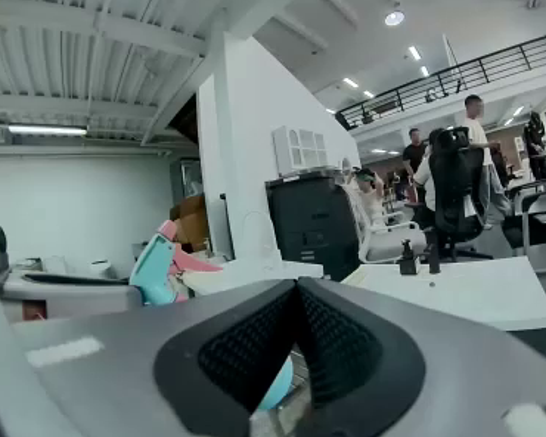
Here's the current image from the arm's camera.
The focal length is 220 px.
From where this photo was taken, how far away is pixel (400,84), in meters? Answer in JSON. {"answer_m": 5.2}
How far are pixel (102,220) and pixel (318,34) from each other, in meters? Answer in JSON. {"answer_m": 7.3}
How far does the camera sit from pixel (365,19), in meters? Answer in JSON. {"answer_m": 4.4}
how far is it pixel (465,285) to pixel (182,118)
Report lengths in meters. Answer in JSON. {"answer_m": 3.9}
